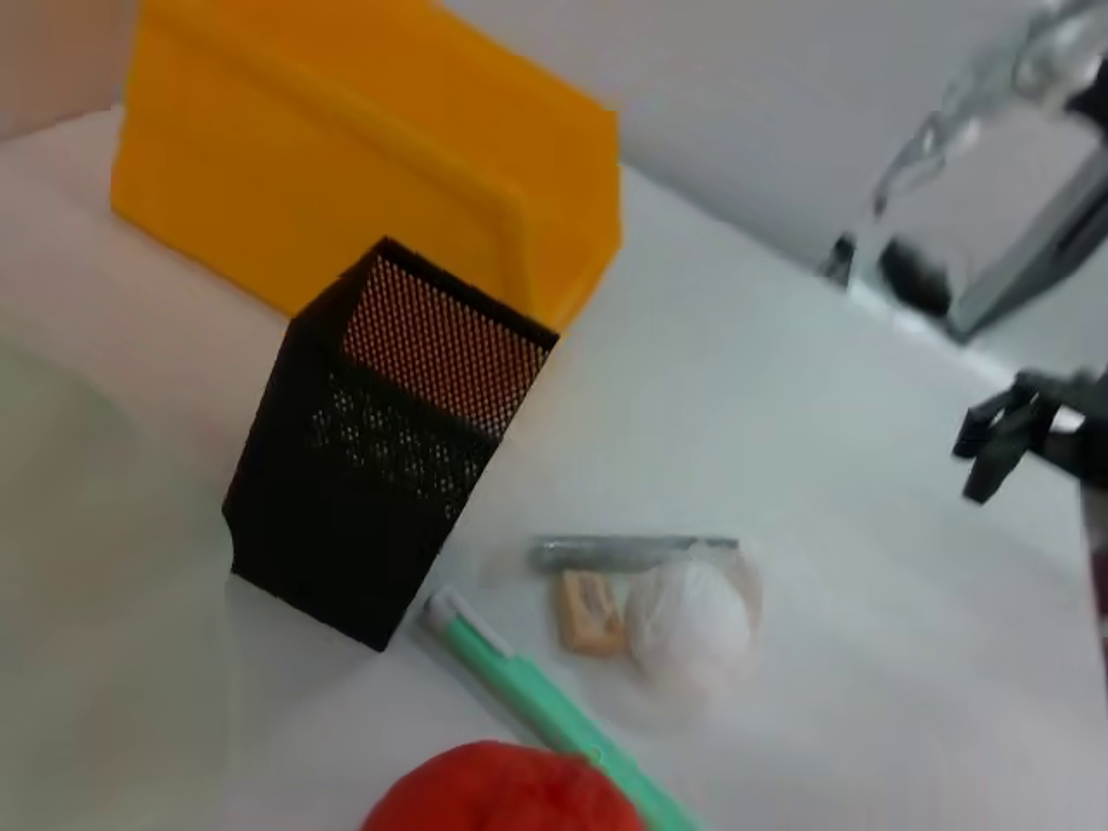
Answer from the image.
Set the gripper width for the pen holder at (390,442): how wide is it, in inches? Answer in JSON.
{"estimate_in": 3}
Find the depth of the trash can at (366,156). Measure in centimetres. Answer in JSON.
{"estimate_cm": 42}
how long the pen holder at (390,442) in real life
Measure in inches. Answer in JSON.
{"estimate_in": 5}
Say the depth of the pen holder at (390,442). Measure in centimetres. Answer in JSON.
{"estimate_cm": 32}
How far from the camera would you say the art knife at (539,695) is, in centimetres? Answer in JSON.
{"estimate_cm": 37}
